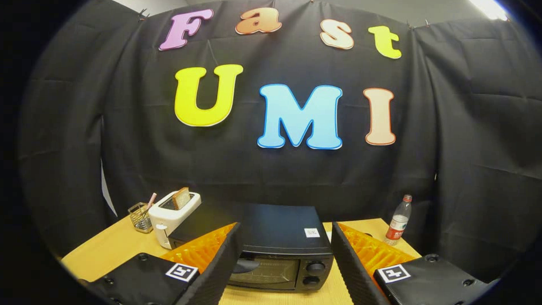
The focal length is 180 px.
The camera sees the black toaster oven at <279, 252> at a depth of 28.3 cm.
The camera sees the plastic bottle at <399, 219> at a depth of 46.6 cm.
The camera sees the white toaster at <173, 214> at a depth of 43.7 cm.
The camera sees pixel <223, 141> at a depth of 75.2 cm.
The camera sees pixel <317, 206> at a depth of 76.9 cm.
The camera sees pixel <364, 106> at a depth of 71.8 cm.
